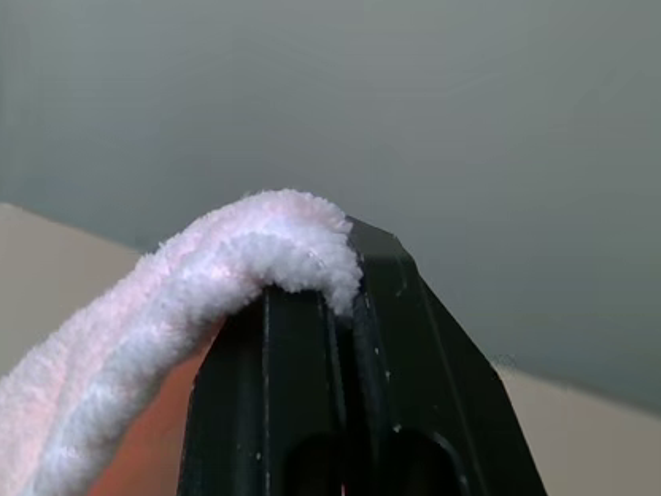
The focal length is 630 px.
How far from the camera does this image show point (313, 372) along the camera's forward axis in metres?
0.06

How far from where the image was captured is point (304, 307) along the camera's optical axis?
0.231 feet

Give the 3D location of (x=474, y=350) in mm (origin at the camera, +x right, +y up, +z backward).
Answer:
(15, -11, -70)

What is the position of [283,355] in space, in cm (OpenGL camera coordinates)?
(-0.5, -1.1, -6.4)

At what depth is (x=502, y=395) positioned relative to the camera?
68mm

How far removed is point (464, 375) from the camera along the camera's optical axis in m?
0.07

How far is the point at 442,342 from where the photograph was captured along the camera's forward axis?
6.9cm

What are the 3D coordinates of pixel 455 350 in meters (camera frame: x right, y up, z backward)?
(0.013, -0.011, -0.069)

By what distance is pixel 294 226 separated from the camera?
76 millimetres

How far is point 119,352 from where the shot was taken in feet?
0.24

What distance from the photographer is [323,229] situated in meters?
0.08

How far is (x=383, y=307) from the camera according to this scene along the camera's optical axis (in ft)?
0.23

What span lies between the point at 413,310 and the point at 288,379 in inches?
0.66
